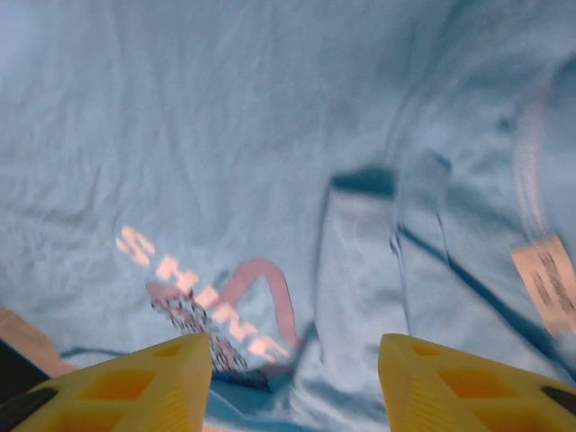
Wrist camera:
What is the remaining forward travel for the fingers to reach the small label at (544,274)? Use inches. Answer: about 1.7 in
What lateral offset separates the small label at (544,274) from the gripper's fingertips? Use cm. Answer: right 9.8 cm
